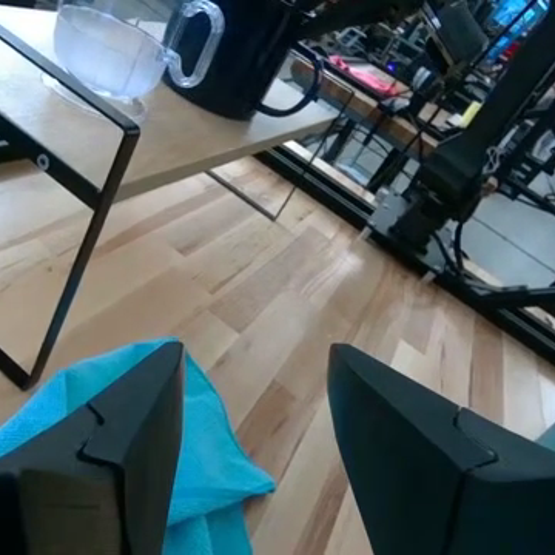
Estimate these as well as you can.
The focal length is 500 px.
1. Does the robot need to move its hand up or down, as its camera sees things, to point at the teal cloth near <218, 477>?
down
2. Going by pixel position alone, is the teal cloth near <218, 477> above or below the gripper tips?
below
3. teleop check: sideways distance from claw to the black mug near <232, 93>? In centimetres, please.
left 0.2 cm
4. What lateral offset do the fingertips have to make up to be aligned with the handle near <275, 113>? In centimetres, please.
right 3.6 cm
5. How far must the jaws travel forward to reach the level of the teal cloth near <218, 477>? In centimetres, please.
roughly 14.8 cm
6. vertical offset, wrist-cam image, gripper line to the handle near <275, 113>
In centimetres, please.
up 4.5 cm
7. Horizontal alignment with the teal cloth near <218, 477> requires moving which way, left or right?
left
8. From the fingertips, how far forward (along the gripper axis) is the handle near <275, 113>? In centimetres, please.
roughly 35.4 cm
